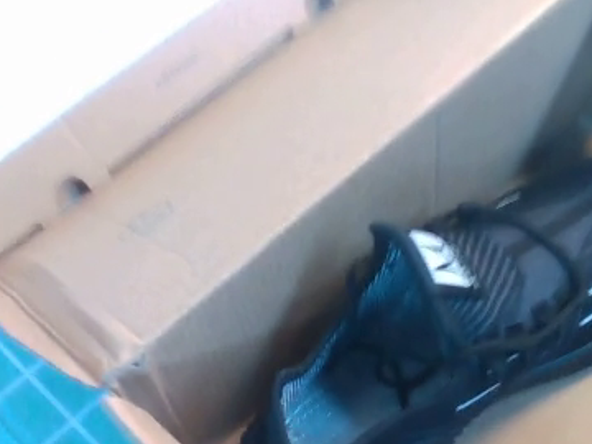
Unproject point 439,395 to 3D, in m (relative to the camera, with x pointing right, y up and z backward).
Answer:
(0.063, -0.076, -0.428)

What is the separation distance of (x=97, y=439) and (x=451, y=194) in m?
0.23

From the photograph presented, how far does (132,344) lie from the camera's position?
403mm

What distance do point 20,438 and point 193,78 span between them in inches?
8.46

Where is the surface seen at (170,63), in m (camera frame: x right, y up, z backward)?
(-0.067, 0.085, -0.543)

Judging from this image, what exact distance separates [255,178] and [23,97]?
0.451 ft

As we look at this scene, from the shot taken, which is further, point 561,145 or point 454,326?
point 561,145

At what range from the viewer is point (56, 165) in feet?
1.71

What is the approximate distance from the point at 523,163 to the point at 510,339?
0.479 feet

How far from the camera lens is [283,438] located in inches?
16.52

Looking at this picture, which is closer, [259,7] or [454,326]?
[454,326]

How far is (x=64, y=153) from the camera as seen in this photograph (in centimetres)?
52.3

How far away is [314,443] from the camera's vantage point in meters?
0.44

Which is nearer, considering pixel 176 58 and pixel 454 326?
pixel 454 326

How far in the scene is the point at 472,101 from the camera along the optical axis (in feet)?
1.54

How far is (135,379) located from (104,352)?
0.054 feet

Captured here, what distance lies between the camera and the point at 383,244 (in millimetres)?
426

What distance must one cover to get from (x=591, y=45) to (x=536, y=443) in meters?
0.20

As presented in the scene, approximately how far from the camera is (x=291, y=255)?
17.03 inches

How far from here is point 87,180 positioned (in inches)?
20.83

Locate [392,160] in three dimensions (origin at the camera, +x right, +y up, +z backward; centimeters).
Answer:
(4.4, 2.8, -44.9)
